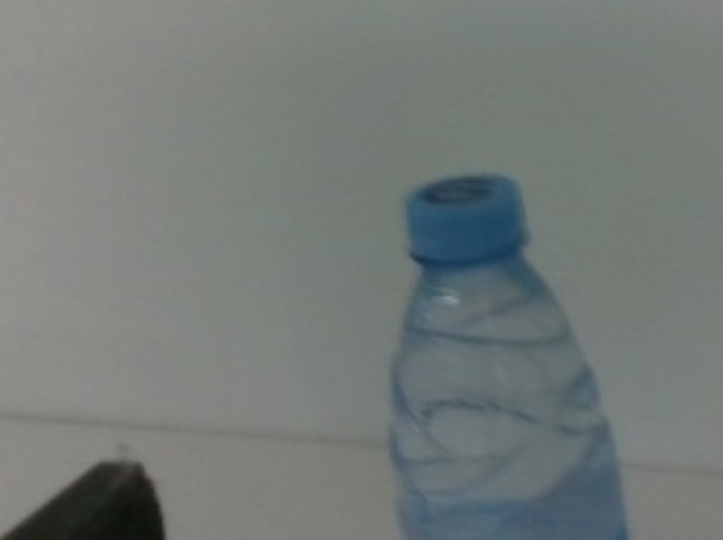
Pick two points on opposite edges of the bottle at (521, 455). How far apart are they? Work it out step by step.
Actual size ≈ 6.5 cm
Edges: (393, 473), (615, 443)
Size in pixels = √((615 − 393)² + (473 − 443)²) = 224 px
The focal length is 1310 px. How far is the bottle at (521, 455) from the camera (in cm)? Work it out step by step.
Distance from the camera = focal length × actual size / size in pixels = 1310 × 6.5 / 224 = 38.0 cm
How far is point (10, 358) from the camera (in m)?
0.63
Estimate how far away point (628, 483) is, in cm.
51.8
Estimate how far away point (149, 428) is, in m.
0.61
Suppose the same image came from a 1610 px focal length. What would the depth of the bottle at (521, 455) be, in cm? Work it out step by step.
Distance from the camera = focal length × actual size / size in pixels = 1610 × 6.5 / 224 = 46.7 cm
